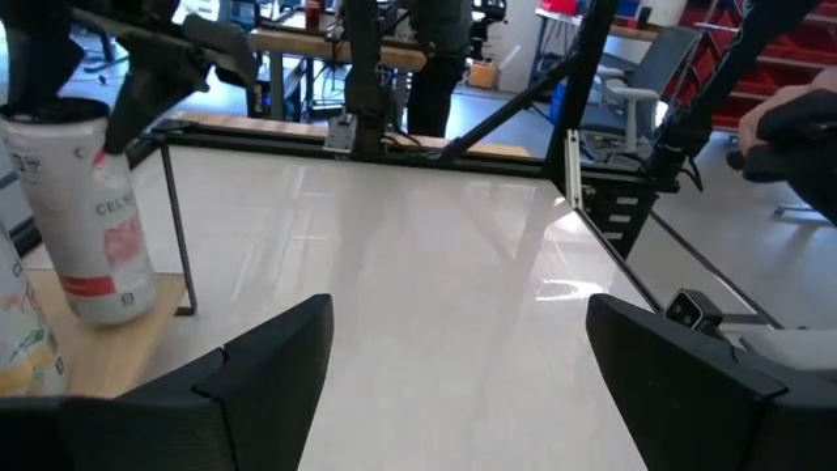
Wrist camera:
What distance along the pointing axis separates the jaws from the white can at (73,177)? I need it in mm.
157 millimetres.
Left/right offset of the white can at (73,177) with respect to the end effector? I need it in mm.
224 millimetres to the left.
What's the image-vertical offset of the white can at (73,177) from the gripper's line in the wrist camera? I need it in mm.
3 millimetres up.
